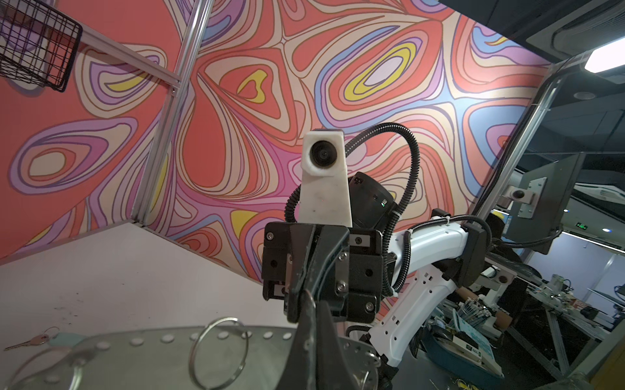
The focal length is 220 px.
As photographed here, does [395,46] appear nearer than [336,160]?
No

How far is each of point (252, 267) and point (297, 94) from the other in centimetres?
56.9

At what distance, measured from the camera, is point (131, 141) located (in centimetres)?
63.7

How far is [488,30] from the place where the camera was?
2.051 feet

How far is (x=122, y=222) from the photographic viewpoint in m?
0.711

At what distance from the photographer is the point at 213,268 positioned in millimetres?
673

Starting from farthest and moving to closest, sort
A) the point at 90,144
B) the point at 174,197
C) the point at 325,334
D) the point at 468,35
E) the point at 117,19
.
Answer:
the point at 174,197
the point at 468,35
the point at 90,144
the point at 117,19
the point at 325,334

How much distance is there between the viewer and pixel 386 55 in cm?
64.8

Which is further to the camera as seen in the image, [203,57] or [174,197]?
[174,197]

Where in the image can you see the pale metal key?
(27, 344)

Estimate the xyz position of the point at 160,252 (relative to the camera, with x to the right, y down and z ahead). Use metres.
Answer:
(-0.454, 0.166, 0.641)

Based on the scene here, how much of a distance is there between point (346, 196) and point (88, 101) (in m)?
0.657

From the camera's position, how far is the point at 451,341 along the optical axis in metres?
0.710

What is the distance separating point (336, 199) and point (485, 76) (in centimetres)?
74.5

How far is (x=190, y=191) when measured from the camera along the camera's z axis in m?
0.752

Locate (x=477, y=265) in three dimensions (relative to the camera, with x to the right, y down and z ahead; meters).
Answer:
(0.308, 0.131, 0.413)

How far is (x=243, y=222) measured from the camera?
0.753 m

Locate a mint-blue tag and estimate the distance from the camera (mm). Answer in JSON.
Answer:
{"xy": [66, 339], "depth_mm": 365}

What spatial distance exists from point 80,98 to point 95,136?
3.53 inches
